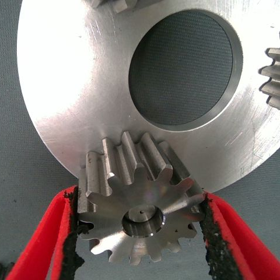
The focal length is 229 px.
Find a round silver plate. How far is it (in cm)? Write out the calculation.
Position in the image: (78, 105)
Edge pixels: (23, 95), (266, 95)
Size in the image = 266 - 23 = 243 px
Physical size ≈ 10.6 cm
Distance from the camera = focal length × physical size / size in the image = 229 × 10.6 / 243 = 10.0 cm
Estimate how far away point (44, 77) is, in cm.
8.5
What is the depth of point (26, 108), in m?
0.098
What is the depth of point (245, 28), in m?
0.090
